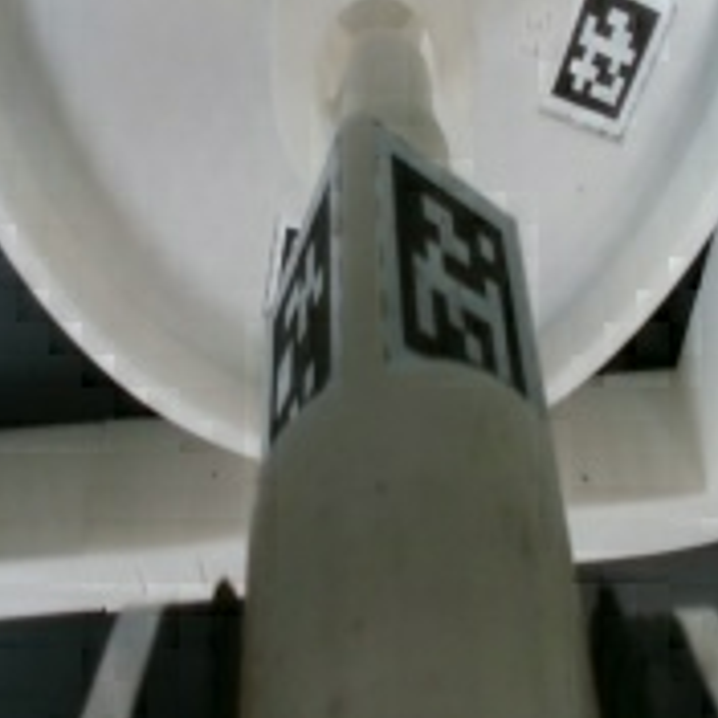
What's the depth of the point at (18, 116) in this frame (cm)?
16.4
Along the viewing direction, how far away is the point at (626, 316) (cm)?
19.0
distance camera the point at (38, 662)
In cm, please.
30.7
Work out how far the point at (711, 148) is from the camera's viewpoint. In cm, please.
16.8
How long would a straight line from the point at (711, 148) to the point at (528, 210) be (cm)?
4.9
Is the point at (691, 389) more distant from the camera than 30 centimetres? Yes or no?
No
